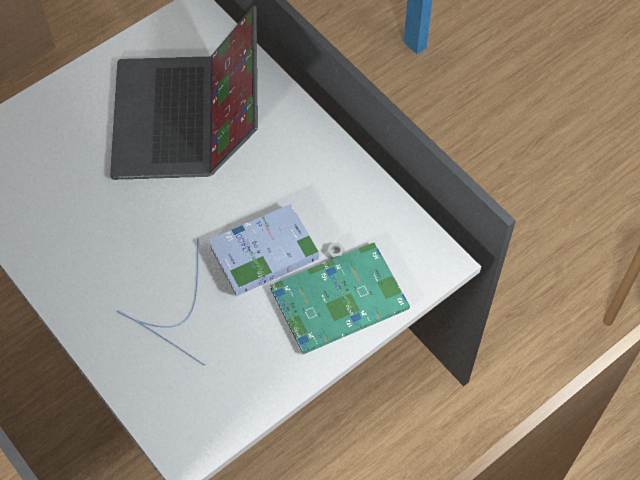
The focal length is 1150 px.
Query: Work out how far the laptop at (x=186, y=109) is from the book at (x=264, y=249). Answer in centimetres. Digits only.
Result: 42
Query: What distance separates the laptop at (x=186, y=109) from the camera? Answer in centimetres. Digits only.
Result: 260
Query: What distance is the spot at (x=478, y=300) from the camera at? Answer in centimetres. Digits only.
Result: 265
